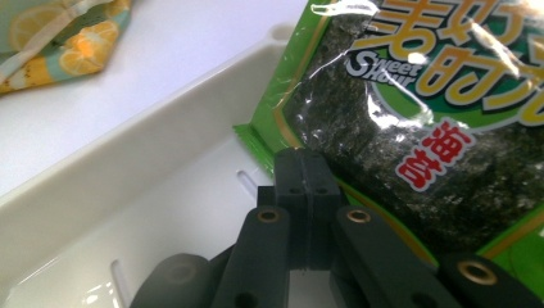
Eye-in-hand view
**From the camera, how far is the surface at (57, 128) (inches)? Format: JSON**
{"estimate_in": 6.5}

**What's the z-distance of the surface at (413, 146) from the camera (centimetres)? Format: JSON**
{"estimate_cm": 7.9}

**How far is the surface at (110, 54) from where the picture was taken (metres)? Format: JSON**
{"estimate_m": 0.198}

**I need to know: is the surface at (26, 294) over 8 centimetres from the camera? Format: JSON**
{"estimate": true}

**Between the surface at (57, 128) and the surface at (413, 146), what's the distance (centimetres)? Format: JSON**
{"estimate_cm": 19.1}

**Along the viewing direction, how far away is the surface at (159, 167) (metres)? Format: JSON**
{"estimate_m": 0.122}

